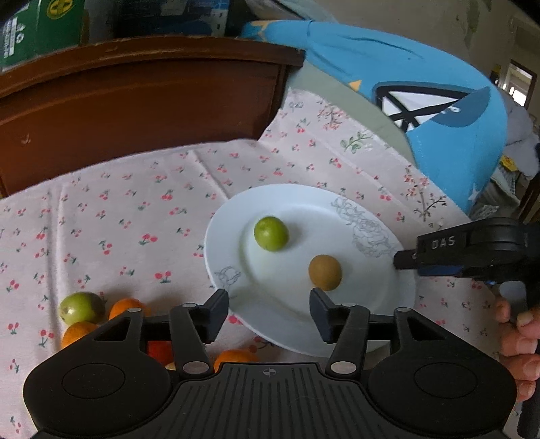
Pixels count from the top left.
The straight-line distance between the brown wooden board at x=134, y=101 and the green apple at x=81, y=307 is 9.8 inches.
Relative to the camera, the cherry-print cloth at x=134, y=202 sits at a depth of 9.5 inches.
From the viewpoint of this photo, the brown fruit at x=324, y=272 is 7.8 inches away.
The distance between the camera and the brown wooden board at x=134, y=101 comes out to 9.8 inches.
